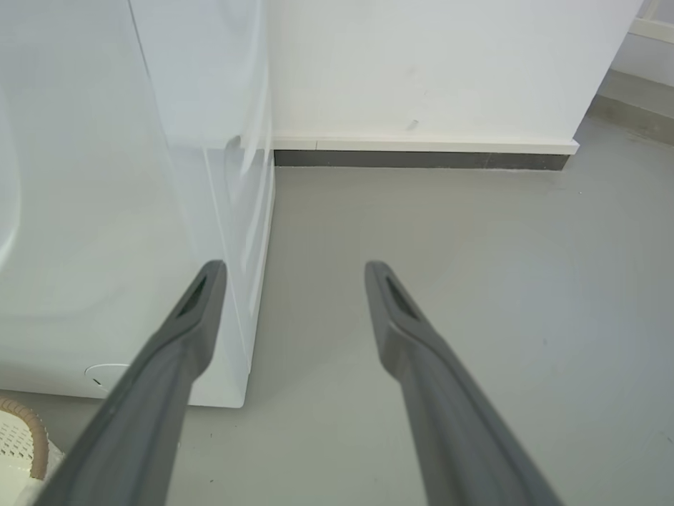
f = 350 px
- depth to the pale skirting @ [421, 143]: 0.828 metres
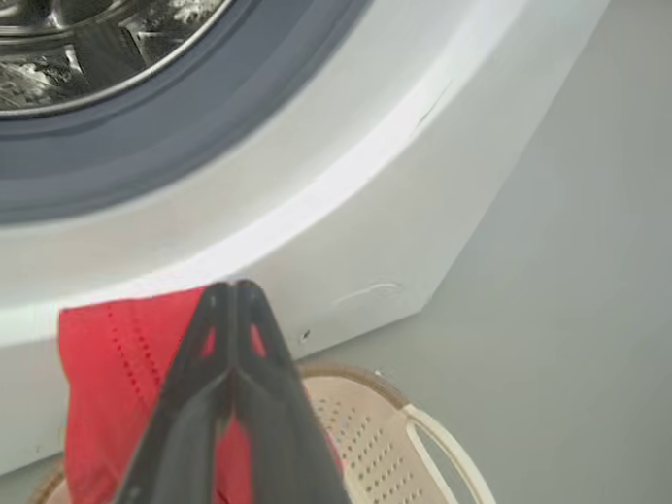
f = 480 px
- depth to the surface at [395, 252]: 0.415 metres
